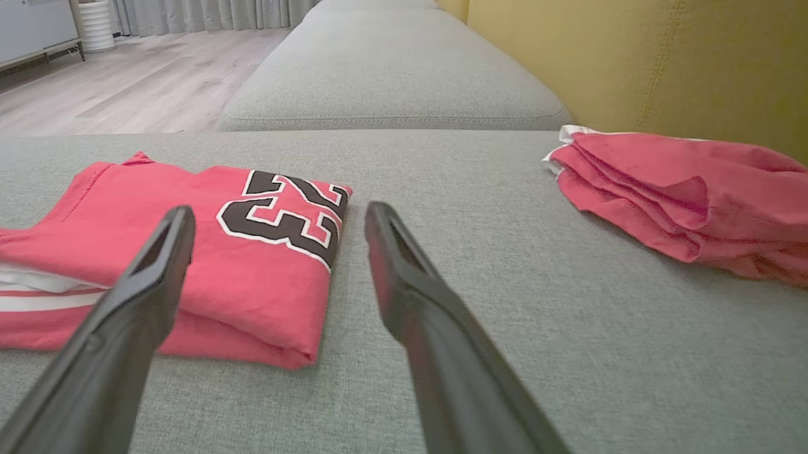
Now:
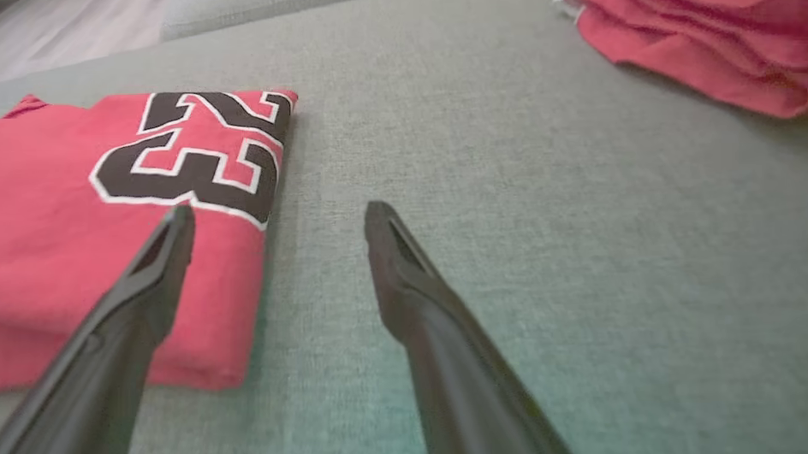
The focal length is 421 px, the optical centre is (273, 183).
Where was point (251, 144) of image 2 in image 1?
[324, 216]
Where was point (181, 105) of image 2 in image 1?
[275, 182]
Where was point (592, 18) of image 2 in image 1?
[569, 177]
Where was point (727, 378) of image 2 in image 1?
[628, 412]
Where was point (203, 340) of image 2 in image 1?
[294, 328]
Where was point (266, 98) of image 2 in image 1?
[332, 189]
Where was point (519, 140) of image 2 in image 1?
[507, 250]
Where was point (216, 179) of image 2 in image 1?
[303, 233]
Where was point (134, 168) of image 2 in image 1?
[248, 216]
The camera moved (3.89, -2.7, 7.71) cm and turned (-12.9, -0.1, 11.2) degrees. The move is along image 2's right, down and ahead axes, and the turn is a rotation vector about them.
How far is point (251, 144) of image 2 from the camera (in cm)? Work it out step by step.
In image 1: (324, 216)
Lens distortion: small
Corrected for the turn = (324, 216) rotated by (12.9, 0.1, -11.2) degrees = (321, 111)
Parallax in x = 321 - 251 = 70 px
Pixels from centre = 321 - 273 = 48 px
Depth = (focal length · move right - pixels from centre · move ahead) / parallax = (421 · 3.89 - 48 · 7.71) / 70 = (1637.69 - 370.08) / 70 = 1267.61 / 70 = 18.1 cm
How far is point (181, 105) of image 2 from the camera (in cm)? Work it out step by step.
In image 1: (275, 182)
Lens distortion: small
Corrected for the turn = (275, 182) rotated by (12.9, 0.1, -11.2) degrees = (266, 86)
Parallax in x = 266 - 181 = 85 px
Pixels from centre = 266 - 273 = -7 px
Depth = (focal length · move right - pixels from centre · move ahead) / parallax = (421 · 3.89 - (-7) · 7.71) / 85 = (1637.69 - (-53.97)) / 85 = 1691.66 / 85 = 19.9 cm
